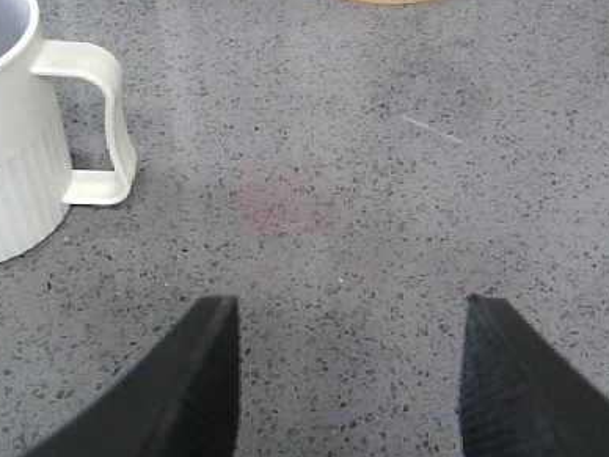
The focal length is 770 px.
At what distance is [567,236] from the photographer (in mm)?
340

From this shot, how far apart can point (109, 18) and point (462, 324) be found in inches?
10.16

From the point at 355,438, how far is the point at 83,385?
0.101 m

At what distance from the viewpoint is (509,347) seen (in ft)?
0.317

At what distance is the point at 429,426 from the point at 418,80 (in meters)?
0.192

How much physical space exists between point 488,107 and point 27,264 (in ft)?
0.760

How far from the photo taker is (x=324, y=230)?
1.114ft

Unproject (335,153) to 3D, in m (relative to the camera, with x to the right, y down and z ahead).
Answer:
(0.015, -0.036, 0.369)

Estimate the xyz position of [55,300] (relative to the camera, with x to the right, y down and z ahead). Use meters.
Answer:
(-0.098, 0.028, 0.316)

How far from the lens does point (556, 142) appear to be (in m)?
0.377

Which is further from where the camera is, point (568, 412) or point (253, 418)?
point (253, 418)

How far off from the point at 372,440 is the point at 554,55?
9.84 inches

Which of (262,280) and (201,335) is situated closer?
(201,335)

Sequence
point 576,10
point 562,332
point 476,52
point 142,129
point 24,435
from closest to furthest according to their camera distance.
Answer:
point 24,435 → point 562,332 → point 142,129 → point 476,52 → point 576,10

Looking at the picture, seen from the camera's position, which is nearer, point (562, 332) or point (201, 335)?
point (201, 335)

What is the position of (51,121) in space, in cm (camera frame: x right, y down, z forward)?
(-9.8, -4.2, 30.4)

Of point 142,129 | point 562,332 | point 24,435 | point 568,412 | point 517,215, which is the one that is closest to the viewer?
point 568,412

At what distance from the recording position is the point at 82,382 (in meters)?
0.294

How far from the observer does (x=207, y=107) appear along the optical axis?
0.386m

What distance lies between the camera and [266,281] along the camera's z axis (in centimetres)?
32.2

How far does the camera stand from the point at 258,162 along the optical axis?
363 mm

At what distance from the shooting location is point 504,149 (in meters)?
0.372

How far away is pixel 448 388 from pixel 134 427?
22.8 centimetres
